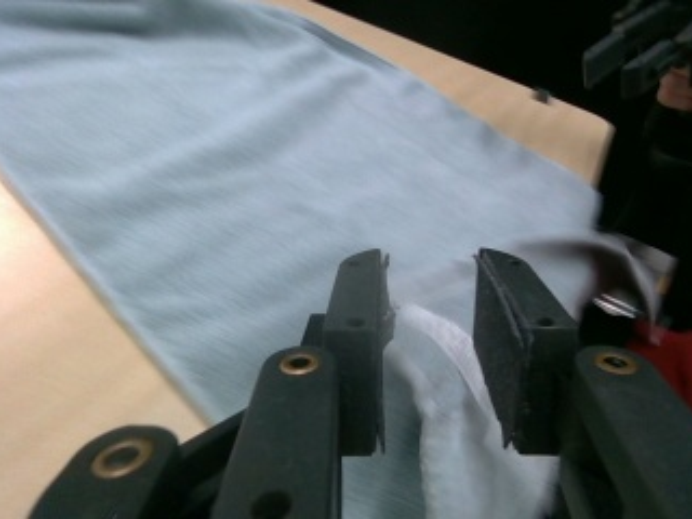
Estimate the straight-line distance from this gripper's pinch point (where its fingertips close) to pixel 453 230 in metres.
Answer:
0.206

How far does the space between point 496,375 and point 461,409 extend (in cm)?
10.5

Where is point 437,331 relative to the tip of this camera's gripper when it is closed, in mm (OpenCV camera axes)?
(22, 25, 96)

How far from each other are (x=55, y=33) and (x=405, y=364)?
398 millimetres

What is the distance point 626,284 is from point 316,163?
0.734 ft

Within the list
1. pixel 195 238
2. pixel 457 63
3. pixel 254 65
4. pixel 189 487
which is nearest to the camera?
pixel 189 487

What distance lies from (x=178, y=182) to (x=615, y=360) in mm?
267

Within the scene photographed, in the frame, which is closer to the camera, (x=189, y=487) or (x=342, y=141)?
(x=189, y=487)

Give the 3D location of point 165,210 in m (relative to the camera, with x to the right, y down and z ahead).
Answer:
(-0.098, -0.027, 0.266)

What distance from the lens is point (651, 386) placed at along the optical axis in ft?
0.198

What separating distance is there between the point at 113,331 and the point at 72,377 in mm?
24

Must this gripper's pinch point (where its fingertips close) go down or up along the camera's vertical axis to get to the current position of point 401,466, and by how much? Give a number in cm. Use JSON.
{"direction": "down", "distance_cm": 7.3}

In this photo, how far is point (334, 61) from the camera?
469 mm

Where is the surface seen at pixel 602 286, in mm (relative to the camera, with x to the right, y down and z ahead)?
(165, 18, 289)

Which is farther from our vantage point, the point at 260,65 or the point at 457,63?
the point at 457,63

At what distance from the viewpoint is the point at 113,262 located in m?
0.231

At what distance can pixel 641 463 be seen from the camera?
48 mm

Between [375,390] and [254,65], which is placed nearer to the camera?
[375,390]

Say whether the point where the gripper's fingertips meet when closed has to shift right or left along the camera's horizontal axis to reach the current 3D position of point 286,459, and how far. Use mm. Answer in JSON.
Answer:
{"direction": "left", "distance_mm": 26}

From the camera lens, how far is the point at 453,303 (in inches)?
9.82

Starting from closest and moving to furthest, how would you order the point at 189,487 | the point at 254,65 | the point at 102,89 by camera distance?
the point at 189,487 < the point at 102,89 < the point at 254,65

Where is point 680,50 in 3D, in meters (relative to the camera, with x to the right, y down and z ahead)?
(0.223, -0.139, 0.293)

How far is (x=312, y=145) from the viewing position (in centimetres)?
35.1

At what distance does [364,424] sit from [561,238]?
25.9cm

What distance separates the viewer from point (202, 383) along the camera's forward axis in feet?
0.633

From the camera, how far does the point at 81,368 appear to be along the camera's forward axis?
18.9 centimetres

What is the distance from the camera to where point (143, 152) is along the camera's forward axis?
11.87 inches
